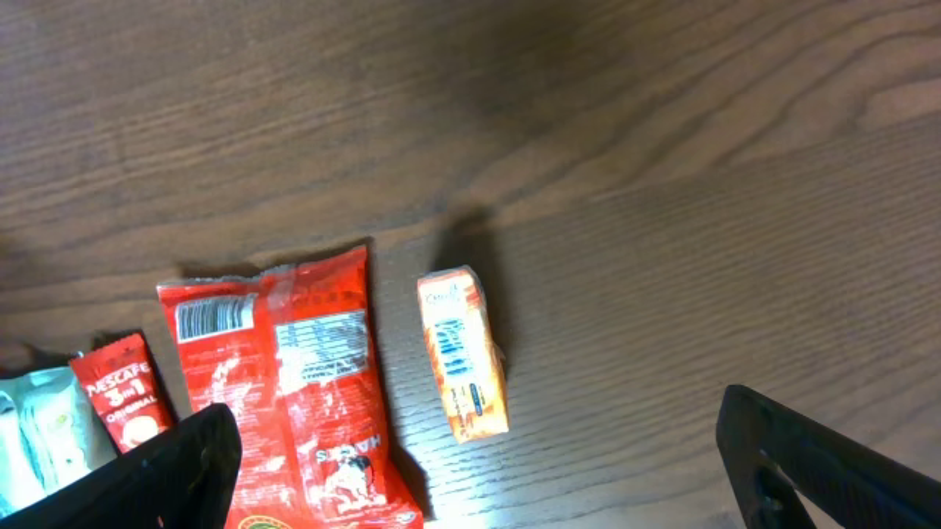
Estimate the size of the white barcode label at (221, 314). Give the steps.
Physical span: about 4.0 cm
Edges: (176, 324), (251, 309)
Span in the image = sqrt((251 - 176)^2 + (324 - 309)^2) = 76 px
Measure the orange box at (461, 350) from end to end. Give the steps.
Physical span: about 7.6 cm
Edges: (442, 272), (484, 437)
Span in the image = sqrt((484 - 442)^2 + (437 - 272)^2) = 170 px
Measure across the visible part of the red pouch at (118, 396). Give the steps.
Physical span: about 3.3 cm
Edges: (95, 408), (154, 378)
Span in the image = sqrt((154 - 95)^2 + (408 - 378)^2) = 66 px
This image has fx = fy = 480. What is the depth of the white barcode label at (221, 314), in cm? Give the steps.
Distance = focal length * physical span / span in the image = 480 * 4.0 / 76 = 25.3 cm
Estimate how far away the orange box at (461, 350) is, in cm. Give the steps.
Distance = focal length * physical span / span in the image = 480 * 7.6 / 170 = 21.5 cm
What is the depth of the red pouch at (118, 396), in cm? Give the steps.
Distance = focal length * physical span / span in the image = 480 * 3.3 / 66 = 24.0 cm
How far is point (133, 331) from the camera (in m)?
0.27
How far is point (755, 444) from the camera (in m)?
0.08
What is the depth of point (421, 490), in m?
0.26
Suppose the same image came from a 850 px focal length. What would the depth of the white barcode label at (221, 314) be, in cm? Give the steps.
Distance = focal length * physical span / span in the image = 850 * 4.0 / 76 = 44.7 cm
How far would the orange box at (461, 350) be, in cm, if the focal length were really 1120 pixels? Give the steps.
Distance = focal length * physical span / span in the image = 1120 * 7.6 / 170 = 50.1 cm
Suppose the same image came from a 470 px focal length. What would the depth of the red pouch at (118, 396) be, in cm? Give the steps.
Distance = focal length * physical span / span in the image = 470 * 3.3 / 66 = 23.5 cm
